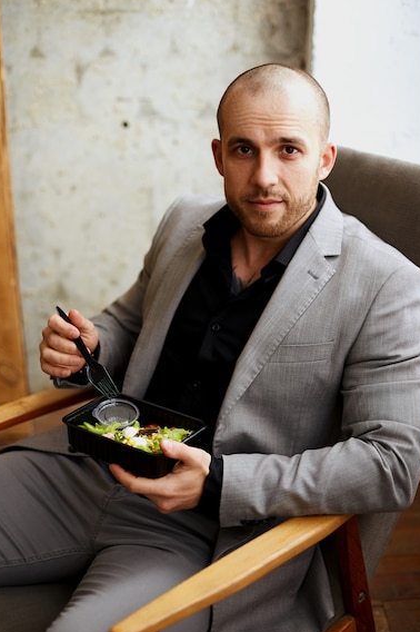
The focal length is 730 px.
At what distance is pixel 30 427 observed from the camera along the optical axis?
270 centimetres

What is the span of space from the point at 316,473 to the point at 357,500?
82 mm

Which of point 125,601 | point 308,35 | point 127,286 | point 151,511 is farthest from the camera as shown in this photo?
point 127,286

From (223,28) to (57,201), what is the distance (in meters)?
0.82

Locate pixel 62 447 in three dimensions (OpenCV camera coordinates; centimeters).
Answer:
(-32, 29, 157)

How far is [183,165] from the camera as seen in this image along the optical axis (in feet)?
8.43

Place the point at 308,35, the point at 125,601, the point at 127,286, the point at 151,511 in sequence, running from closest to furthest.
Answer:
the point at 125,601, the point at 151,511, the point at 308,35, the point at 127,286

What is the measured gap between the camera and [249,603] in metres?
1.29

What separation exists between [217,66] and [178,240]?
100 centimetres

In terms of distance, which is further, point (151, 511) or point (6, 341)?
point (6, 341)

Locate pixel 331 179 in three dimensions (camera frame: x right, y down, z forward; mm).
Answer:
(282, -315, 1697)

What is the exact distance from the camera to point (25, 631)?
4.07 feet

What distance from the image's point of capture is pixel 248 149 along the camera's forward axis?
4.68ft

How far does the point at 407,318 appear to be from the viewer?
1.30 m

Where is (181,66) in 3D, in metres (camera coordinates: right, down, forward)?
(-0.09, -0.83, 2.43)

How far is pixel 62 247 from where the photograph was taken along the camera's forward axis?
105 inches

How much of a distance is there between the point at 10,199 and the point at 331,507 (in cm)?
153

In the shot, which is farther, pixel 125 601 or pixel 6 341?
pixel 6 341

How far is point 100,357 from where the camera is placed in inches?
65.5

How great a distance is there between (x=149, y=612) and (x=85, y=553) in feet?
1.46

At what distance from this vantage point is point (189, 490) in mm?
1244

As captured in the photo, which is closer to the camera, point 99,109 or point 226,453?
point 226,453

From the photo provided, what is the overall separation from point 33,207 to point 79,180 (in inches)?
7.6
